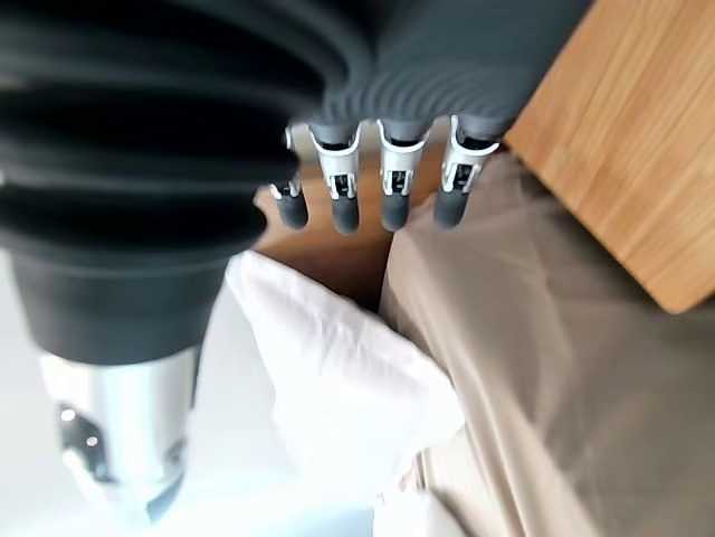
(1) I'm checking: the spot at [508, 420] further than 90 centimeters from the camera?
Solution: nope
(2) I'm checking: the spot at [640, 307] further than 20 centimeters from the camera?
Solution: yep
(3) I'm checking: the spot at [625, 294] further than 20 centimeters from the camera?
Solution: yep
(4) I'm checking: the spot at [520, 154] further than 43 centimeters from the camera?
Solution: yep
